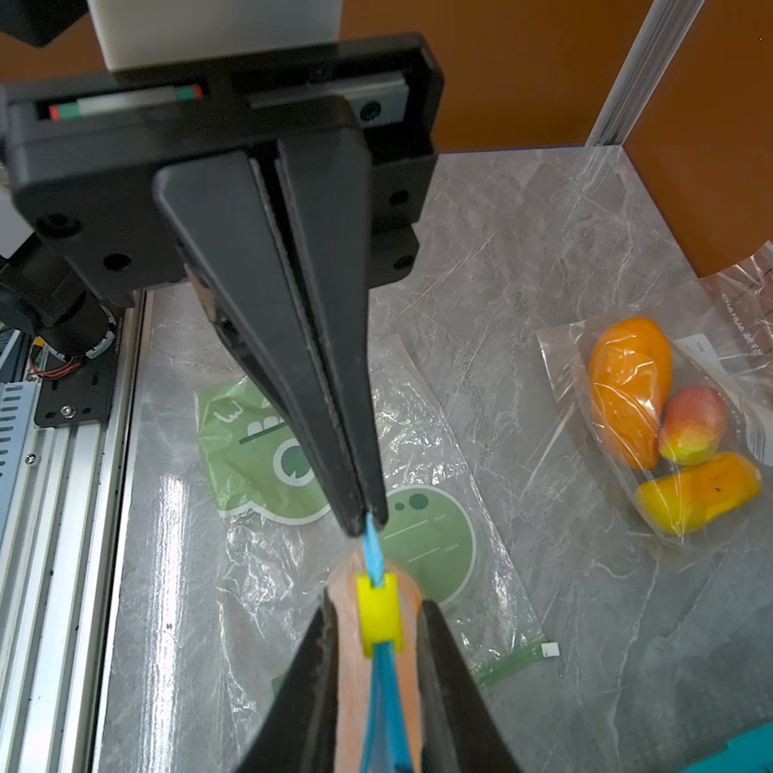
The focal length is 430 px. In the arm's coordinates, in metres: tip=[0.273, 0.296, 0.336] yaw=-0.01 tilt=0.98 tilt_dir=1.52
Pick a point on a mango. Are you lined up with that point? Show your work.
Mango: at (681, 500)
Spot straight below the gripper: (381, 625)
Offset right in the picture ≈ 0.284 m
Offset up in the picture ≈ 0.100 m
Picture right, in the arm's axes = (cos(yaw), sin(yaw)) = (cos(-0.01), sin(-0.01)) = (1.000, -0.010)
Picture up, in the arm's axes = (-sin(yaw), cos(yaw)) = (0.010, 1.000)
Move = offset right × picture right + offset up × picture up = 0.284 × (1.000, -0.010) + 0.100 × (0.010, 1.000) = (0.285, 0.097) m
Goal = tip + move = (0.273, 0.296) + (0.285, 0.097) = (0.558, 0.393) m
Distance to move = √(0.285² + 0.097²) = 0.301 m
Lined up (within 0.02 m)? 0.301 ≥ 0.02, so no
